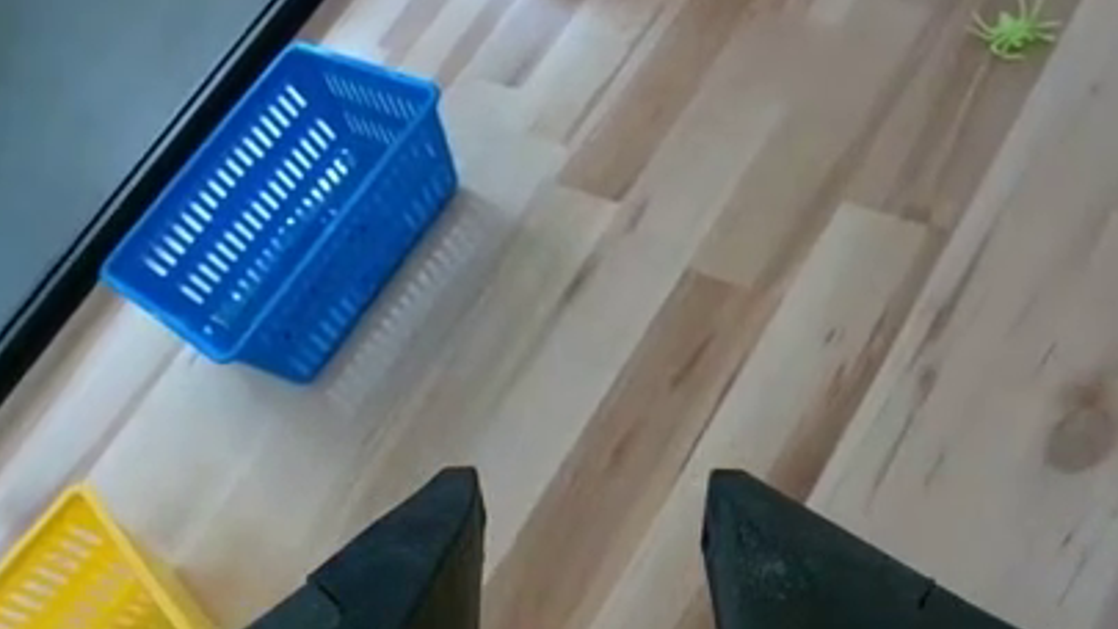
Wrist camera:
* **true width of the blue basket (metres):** 0.15
